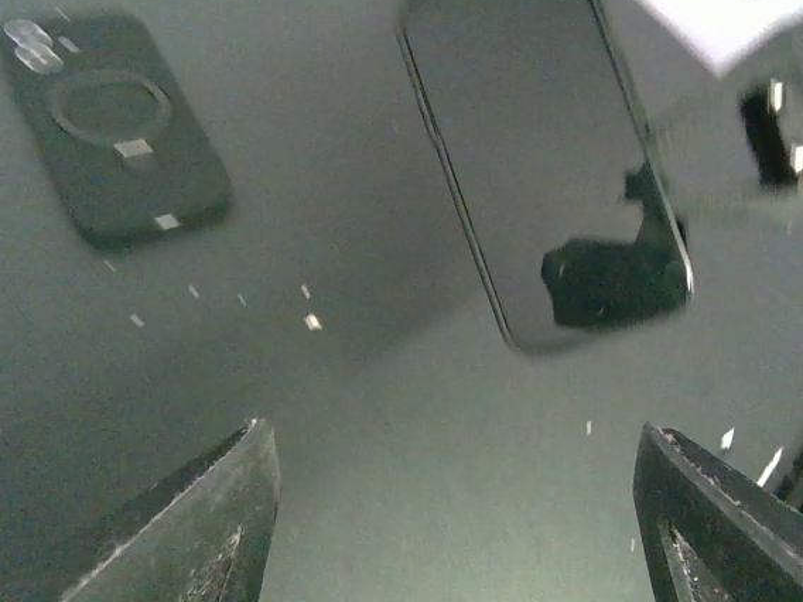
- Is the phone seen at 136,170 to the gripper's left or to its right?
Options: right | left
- left
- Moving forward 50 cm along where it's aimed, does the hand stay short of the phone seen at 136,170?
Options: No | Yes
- No
